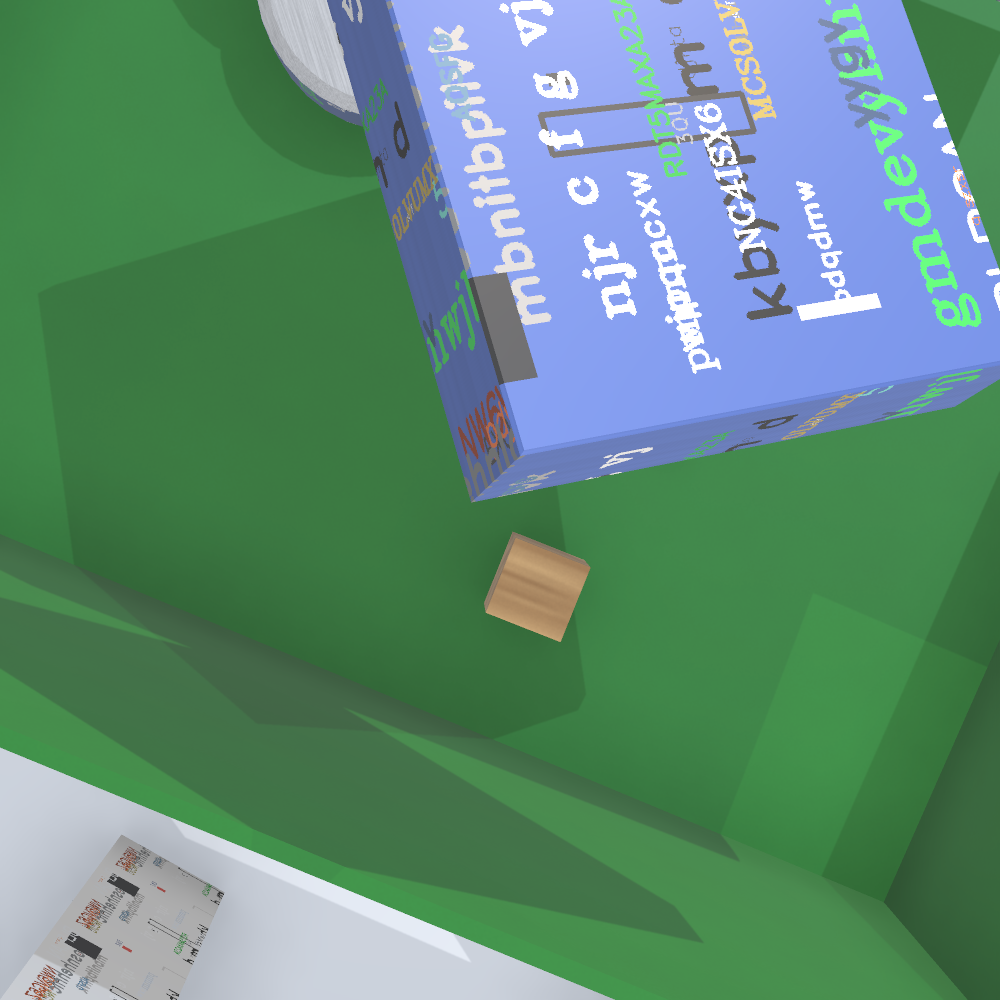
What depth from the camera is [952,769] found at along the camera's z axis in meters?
0.59

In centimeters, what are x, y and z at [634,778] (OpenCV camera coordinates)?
(4.5, 9.3, 59.5)

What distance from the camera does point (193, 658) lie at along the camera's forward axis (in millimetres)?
518

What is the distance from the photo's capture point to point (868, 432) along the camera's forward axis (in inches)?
23.23

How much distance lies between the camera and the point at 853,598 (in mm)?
593

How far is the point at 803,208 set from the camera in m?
0.38

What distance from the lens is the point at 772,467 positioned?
1.935ft

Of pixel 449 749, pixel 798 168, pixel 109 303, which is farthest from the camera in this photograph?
pixel 109 303

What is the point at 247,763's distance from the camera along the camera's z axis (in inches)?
16.72

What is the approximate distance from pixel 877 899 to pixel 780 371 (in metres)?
0.29

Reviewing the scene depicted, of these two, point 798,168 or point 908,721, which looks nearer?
point 798,168

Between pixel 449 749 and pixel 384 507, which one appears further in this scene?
pixel 384 507

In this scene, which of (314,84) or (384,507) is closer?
(314,84)

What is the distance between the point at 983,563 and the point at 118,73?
0.33m

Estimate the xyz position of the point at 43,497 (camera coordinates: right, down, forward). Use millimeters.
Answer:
(-150, -1, 583)

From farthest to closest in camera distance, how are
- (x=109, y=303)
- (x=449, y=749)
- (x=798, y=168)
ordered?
(x=109, y=303) → (x=449, y=749) → (x=798, y=168)

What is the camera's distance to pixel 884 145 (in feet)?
1.28

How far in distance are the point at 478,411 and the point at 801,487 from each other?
258mm

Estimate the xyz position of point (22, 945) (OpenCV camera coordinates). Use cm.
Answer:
(-16.0, 14.9, 59.5)

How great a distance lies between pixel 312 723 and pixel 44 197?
20.3 centimetres

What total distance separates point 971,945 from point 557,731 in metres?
0.15

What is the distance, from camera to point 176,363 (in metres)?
0.58

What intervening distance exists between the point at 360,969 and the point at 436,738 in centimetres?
10.0
